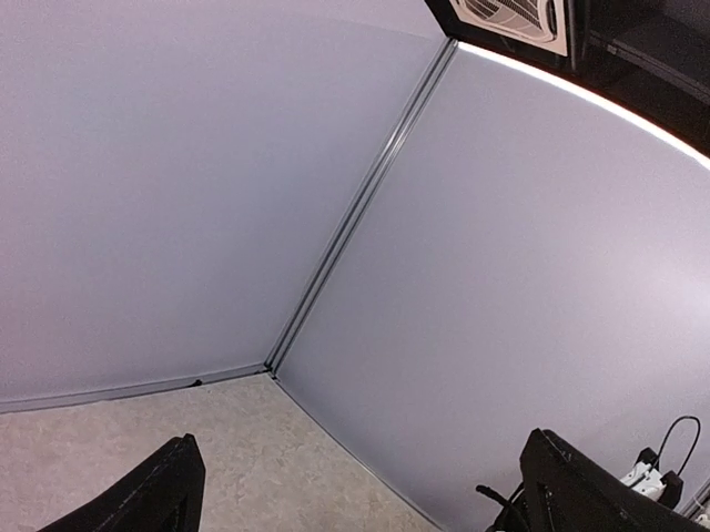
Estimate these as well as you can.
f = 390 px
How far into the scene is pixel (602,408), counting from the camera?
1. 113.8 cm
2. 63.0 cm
2

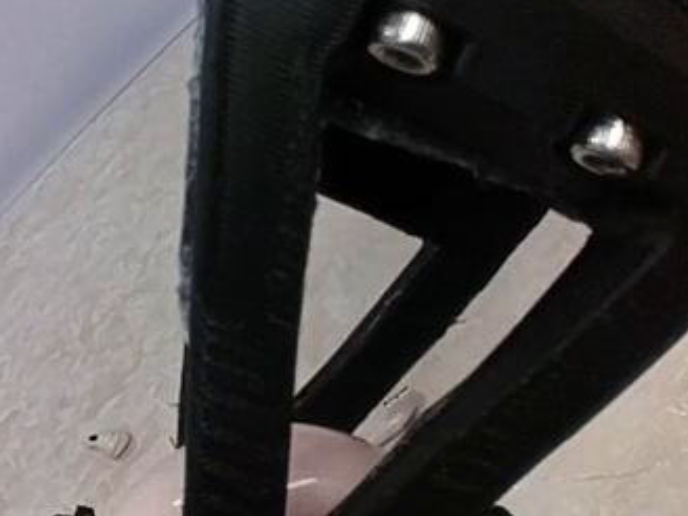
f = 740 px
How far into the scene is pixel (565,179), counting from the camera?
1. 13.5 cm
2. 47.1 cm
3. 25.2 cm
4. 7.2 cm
4

